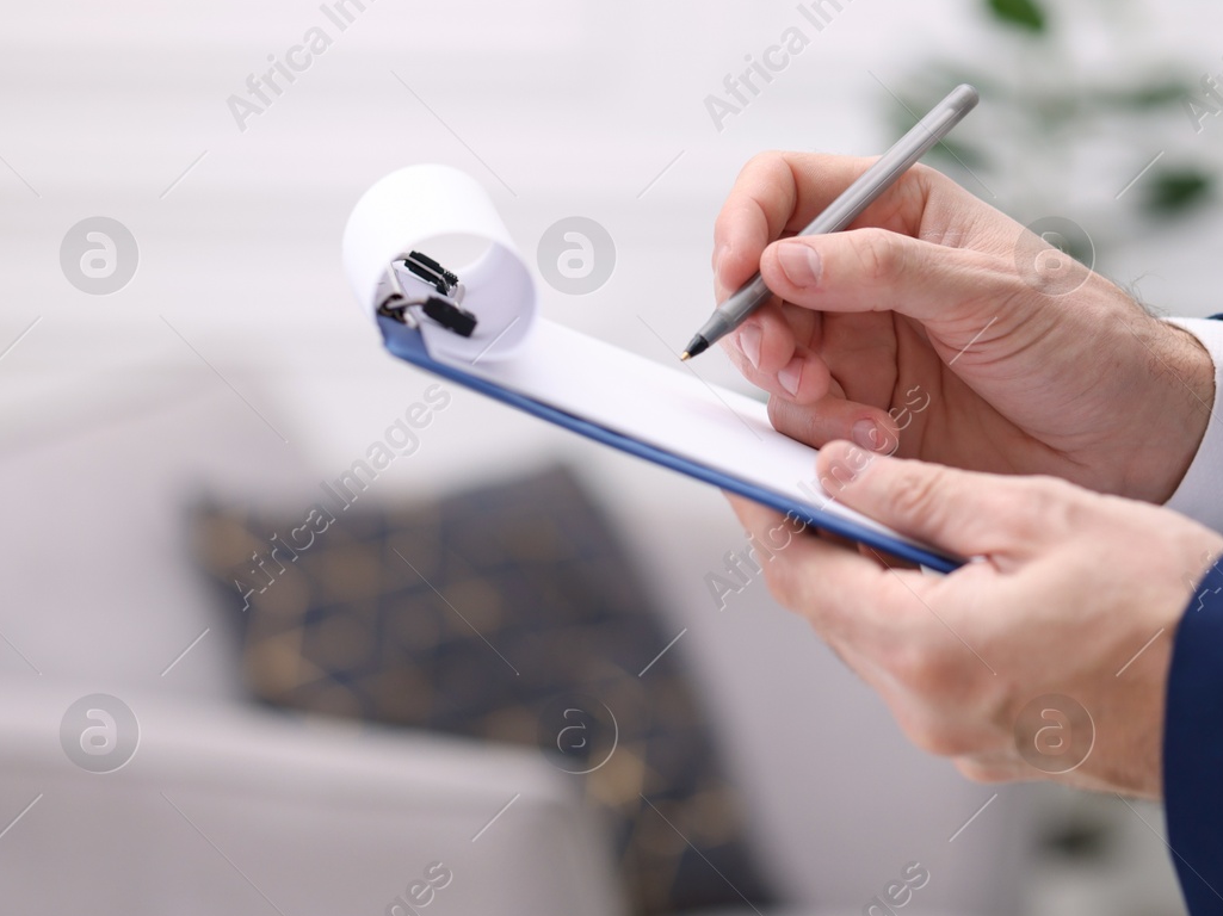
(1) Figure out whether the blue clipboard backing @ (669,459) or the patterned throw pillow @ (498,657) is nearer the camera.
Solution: blue clipboard backing
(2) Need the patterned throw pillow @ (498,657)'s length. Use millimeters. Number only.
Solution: 464
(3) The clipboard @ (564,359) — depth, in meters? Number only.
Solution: 0.749
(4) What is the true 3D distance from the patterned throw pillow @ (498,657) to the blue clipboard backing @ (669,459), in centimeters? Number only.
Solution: 69.9
